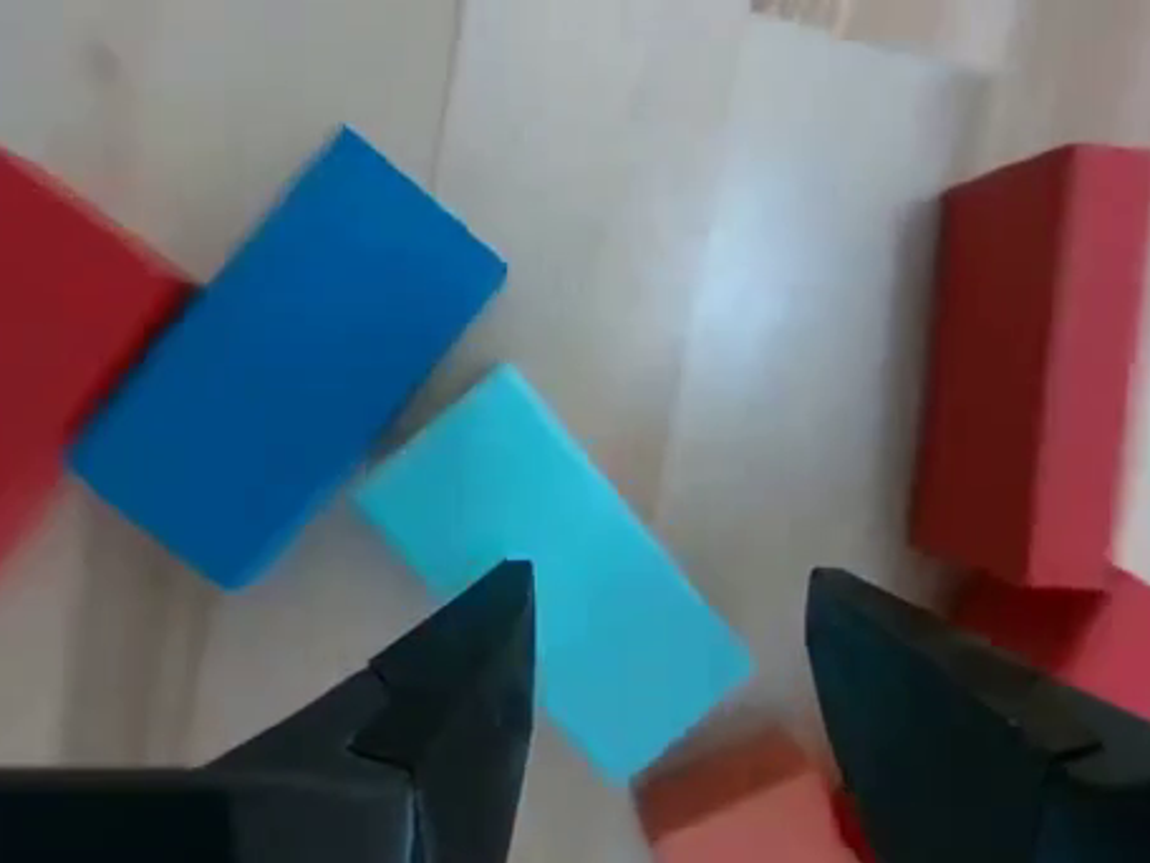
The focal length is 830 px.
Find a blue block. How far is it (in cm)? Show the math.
Location: (243, 420)
Edge pixels: (150, 530), (431, 199)
Span in the image = sqrt((431 - 150)**2 + (530 - 199)**2) = 434 px
Actual span ~ 5.9 cm
Depth = focal length * actual span / span in the image = 830 * 5.9 / 434 = 11.3 cm
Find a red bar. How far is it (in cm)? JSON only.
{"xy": [1118, 642], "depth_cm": 11.9}
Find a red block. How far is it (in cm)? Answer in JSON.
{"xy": [18, 301], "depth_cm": 10.8}
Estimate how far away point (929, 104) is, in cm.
13.6
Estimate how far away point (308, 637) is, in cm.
13.0
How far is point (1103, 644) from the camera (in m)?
0.118
